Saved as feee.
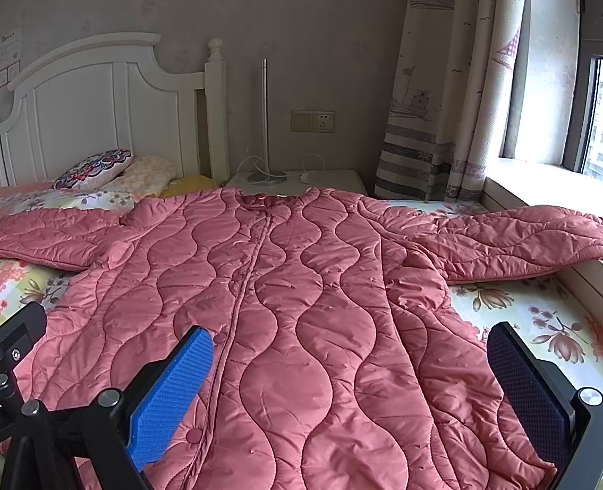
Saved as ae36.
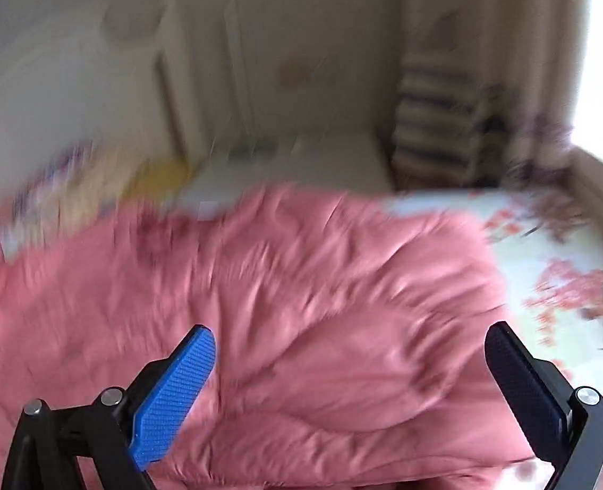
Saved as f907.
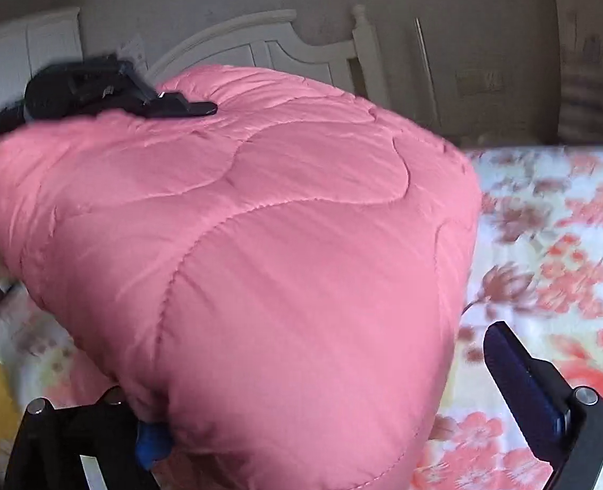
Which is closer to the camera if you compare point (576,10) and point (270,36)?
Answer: Point (576,10).
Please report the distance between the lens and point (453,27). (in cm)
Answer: 86.1 centimeters.
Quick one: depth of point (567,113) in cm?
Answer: 63.3 centimeters.
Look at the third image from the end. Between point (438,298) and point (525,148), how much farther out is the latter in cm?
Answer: 42.2 centimeters.
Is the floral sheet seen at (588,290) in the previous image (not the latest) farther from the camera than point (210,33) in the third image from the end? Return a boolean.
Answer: False
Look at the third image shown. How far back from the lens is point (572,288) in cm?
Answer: 17.5 centimeters.
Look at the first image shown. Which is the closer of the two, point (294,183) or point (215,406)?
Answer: Point (215,406).
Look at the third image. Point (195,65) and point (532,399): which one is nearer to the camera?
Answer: Point (532,399).
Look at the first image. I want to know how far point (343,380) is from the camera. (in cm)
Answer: 26.7 centimeters.
